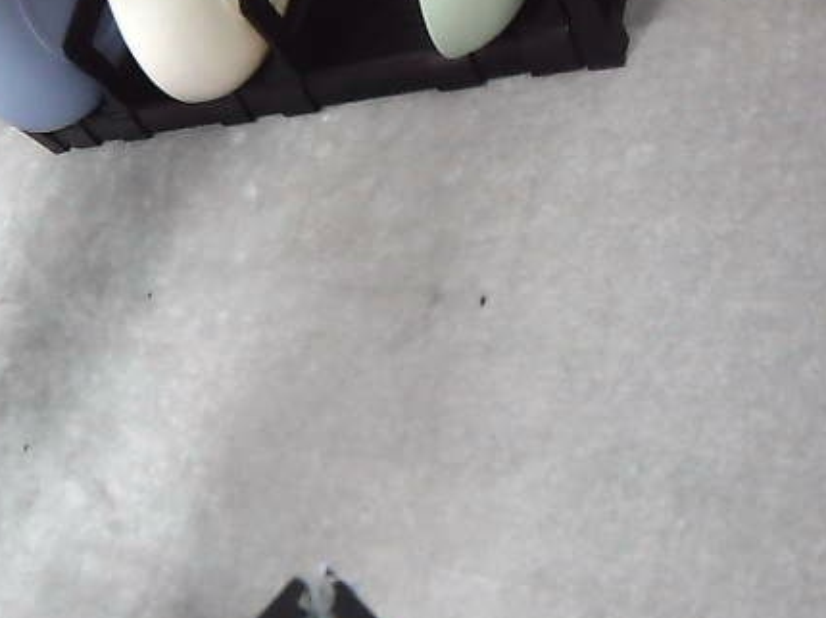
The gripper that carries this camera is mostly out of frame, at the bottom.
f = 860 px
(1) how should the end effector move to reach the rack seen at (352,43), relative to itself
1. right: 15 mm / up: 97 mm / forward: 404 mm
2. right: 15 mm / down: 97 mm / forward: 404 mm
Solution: 1.
